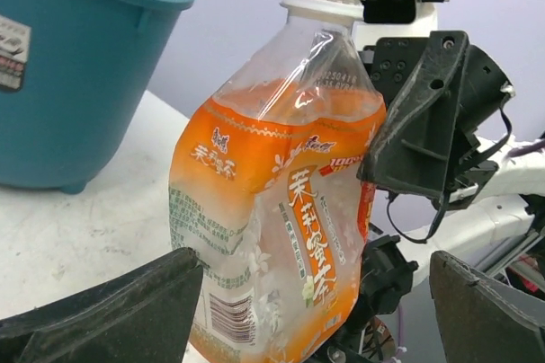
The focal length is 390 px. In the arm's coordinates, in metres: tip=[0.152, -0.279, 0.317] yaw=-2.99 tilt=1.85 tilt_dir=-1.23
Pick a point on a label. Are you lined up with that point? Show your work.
Label: pixel (270, 216)
Spot straight below the gripper: (280, 297)
Offset right in the image ≈ -0.021 m
Offset up in the image ≈ 0.006 m
Image right, in the arm's axes = (cos(yaw), sin(yaw)) = (cos(-2.99), sin(-2.99)) = (-0.989, -0.151)
Image up, in the arm's axes = (-sin(yaw), cos(yaw)) = (0.151, -0.989)
Move = offset right × image right + offset up × image up = -0.021 × (-0.989, -0.151) + 0.006 × (0.151, -0.989) = (0.022, -0.003) m
Target = tip + move = (0.152, -0.279) + (0.022, -0.003) = (0.174, -0.282) m
Length of the move = √(0.022² + (-0.003)²) = 0.022 m
Lined up (within 0.02 m)? 0.022 ≥ 0.02, so no
